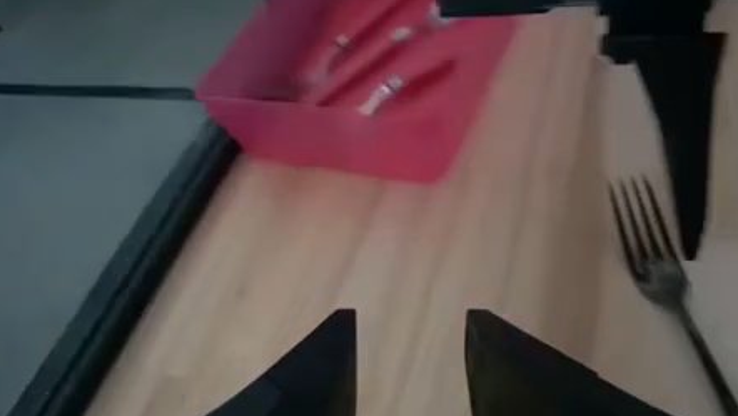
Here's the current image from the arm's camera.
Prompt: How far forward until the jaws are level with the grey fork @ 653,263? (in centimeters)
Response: approx. 17 centimeters

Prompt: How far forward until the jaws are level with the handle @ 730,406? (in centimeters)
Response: approx. 10 centimeters

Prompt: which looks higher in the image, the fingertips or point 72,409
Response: the fingertips

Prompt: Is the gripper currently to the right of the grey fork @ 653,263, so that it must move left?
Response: no

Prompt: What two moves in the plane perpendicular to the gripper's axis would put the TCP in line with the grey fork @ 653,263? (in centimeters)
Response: right 14 centimeters, down 5 centimeters

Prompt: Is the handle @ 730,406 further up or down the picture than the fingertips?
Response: down

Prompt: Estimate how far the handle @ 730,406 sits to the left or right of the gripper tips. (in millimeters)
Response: right 149 millimeters

